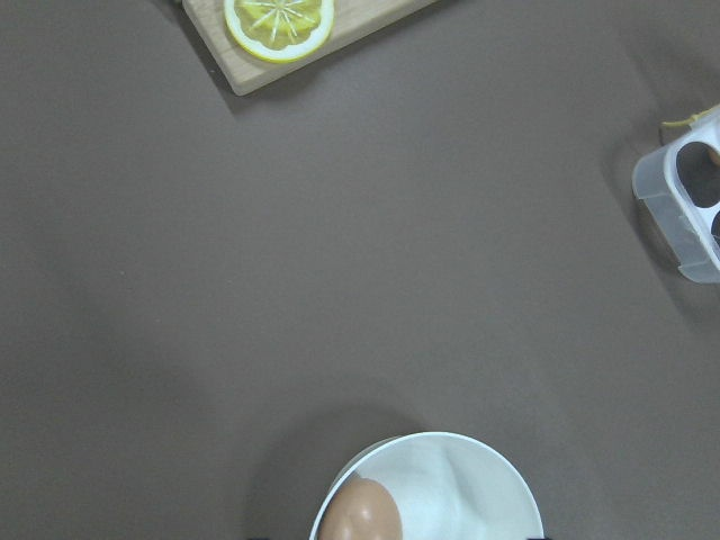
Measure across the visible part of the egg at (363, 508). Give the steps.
Physical size ≈ 3.6 cm
Edges: (326, 508), (397, 508)
Size in pixels = 397 - 326 = 71 px
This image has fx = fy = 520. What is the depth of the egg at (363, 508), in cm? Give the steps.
Depth = focal length · physical size / size in pixels = 520 · 3.6 / 71 = 26.4 cm
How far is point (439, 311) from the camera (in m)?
0.31
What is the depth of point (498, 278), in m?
0.32
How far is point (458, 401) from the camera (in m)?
0.31
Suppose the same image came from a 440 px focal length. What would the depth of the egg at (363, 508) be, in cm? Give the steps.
Depth = focal length · physical size / size in pixels = 440 · 3.6 / 71 = 22.3 cm
